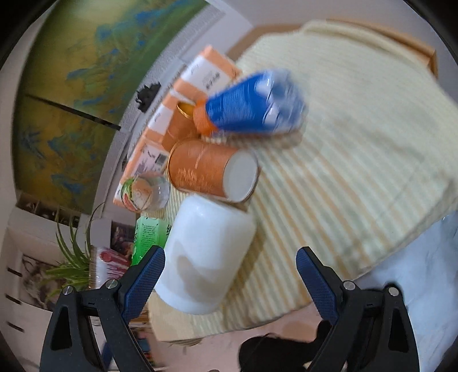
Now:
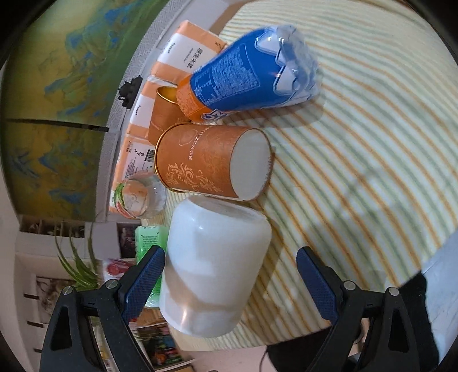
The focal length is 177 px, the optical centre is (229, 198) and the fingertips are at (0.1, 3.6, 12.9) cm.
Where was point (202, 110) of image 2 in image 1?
[211, 128]
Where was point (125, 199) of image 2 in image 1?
[133, 192]
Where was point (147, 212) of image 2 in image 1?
[149, 208]
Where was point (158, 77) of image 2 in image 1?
[179, 92]
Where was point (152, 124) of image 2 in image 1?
[168, 132]
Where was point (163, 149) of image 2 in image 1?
[177, 155]
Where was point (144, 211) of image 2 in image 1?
[146, 208]
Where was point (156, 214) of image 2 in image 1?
[157, 210]
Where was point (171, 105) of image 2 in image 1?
[187, 120]
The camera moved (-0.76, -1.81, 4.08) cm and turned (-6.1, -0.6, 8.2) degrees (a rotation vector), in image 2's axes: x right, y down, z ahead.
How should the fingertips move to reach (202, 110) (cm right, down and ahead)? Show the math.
Match in image 1: (211, 128)
Lens distortion: too large to triangulate
Estimated depth ≈ 15.0 cm
Right of the camera ≈ -2.6 cm
Down from the camera ≈ -8.2 cm
Offset = (right, down, depth) - fingertips = (-2.6, -8.2, 15.0) - (0.1, 3.6, 12.9) = (-2.7, -11.8, 2.1) cm
Would the fingertips close on that exact spot? no
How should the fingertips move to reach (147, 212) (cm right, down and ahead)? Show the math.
Match in image 1: (149, 208)
Lens distortion: small
Without the rotation = (149, 208) rotated by (6.1, 0.6, -8.2) degrees = (152, 200)
Shift in y = 200 - 212 = -12 px
Pixels from centre = 200 - 198 = 2 px
Depth = (focal length * move down - pixels from centre * move ahead) / shift = (177 * (-1.81) - 2 * 4.08) / (-12) = (-320.37 - 8.16) / (-12) = -328.53 / (-12) = 27.4 cm
Right of the camera ≈ -13.8 cm
Down from the camera ≈ 2.4 cm
Offset = (right, down, depth) - fingertips = (-13.8, 2.4, 27.4) - (0.1, 3.6, 12.9) = (-13.9, -1.2, 14.5) cm
Would the fingertips close on that exact spot? no
